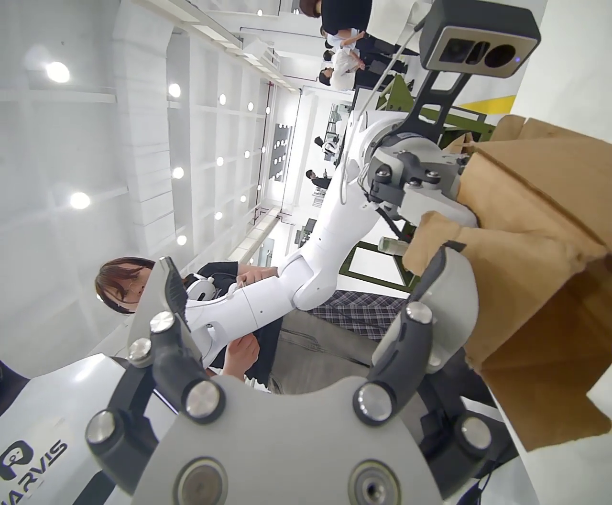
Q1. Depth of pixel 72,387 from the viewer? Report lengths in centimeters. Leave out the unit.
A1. 25

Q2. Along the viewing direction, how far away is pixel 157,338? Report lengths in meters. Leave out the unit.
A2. 0.07

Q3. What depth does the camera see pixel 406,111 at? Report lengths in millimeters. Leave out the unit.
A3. 636

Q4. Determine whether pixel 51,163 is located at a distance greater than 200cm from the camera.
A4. yep

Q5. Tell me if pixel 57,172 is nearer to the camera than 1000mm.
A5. nope

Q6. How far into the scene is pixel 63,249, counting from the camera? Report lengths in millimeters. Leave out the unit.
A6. 3010

